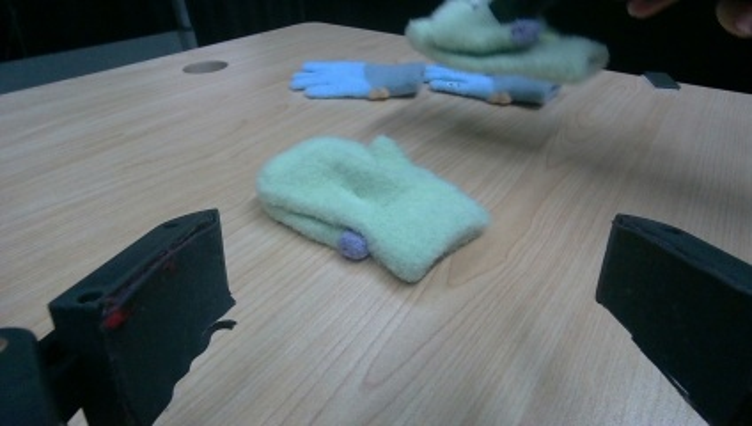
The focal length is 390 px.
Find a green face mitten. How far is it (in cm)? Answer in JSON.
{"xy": [343, 190], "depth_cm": 19.7}
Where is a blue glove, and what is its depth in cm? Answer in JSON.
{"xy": [346, 78], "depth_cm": 36.9}
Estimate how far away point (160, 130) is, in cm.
30.5
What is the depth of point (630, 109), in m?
0.33
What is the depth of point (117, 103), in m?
0.35
